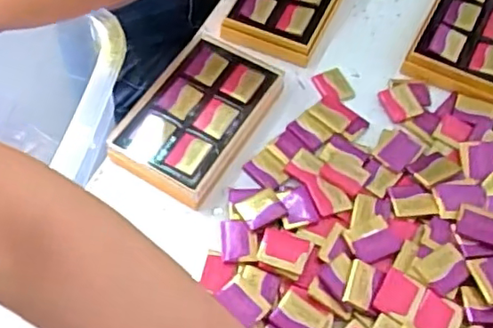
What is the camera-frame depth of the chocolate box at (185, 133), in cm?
57.9
